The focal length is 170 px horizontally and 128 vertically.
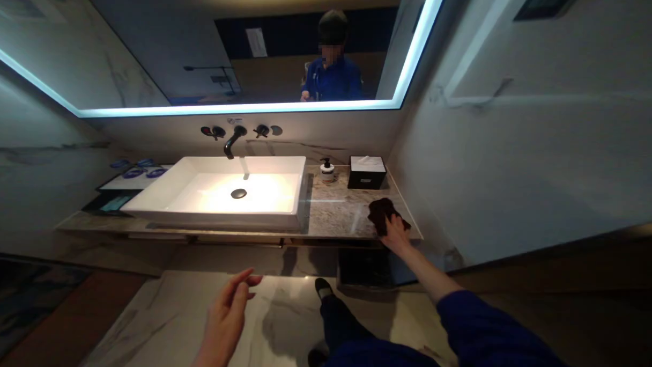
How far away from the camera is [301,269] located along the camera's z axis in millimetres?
1222

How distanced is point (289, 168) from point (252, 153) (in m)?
0.27

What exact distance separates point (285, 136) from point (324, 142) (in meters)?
0.20

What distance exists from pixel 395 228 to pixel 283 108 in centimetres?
73.0

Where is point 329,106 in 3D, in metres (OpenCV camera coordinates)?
(0.015, -0.415, 0.682)

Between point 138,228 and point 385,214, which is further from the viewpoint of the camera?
point 138,228

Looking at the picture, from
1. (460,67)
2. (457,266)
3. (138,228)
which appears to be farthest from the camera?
(138,228)

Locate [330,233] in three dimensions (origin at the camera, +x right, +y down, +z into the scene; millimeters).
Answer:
(14, 246, 641)

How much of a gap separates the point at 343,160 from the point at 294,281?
1.10 meters

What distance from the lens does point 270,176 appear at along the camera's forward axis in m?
0.86

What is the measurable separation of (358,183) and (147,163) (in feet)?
3.41

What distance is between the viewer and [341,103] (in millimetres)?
660

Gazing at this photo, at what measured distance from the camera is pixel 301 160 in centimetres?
77.5

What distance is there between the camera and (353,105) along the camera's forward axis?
2.124 ft

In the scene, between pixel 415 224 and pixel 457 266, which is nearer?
pixel 457 266

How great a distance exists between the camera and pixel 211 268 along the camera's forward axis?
1.31 meters

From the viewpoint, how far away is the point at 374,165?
2.416 ft

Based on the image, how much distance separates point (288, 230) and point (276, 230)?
48 mm

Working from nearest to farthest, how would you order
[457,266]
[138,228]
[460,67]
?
[457,266] < [460,67] < [138,228]

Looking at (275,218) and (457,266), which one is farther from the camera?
(275,218)

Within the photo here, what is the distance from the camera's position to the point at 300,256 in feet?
4.27

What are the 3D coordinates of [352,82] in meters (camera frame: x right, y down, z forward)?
(0.192, -0.964, 1.229)

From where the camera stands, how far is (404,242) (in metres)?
0.47
